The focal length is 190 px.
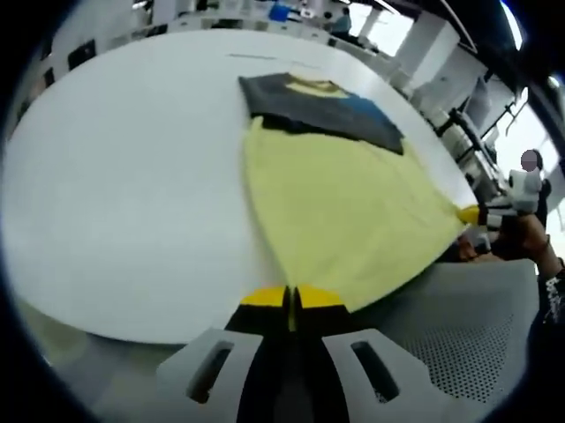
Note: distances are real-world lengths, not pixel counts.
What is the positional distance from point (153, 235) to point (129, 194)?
5.9 centimetres

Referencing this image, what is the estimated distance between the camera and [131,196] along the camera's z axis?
0.138 m

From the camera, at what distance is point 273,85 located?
0.297 meters

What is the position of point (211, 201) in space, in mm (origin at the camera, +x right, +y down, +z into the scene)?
(-72, -6, 162)

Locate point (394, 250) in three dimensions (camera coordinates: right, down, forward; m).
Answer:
(0.103, 0.042, 0.162)

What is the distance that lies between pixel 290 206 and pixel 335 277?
0.073m

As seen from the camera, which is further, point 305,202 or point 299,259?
point 305,202

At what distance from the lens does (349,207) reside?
0.598 feet

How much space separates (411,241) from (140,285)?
267 millimetres

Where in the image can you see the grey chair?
(459,327)

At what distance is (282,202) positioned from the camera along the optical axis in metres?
0.169

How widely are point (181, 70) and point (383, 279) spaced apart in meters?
0.514

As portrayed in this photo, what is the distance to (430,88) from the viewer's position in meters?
2.566

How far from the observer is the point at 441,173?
0.356m

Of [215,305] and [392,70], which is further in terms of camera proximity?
[392,70]

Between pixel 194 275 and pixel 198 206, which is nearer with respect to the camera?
pixel 194 275

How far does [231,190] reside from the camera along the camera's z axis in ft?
0.568

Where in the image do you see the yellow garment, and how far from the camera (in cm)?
[340,207], 18.0 cm

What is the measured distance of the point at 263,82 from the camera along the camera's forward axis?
0.967ft
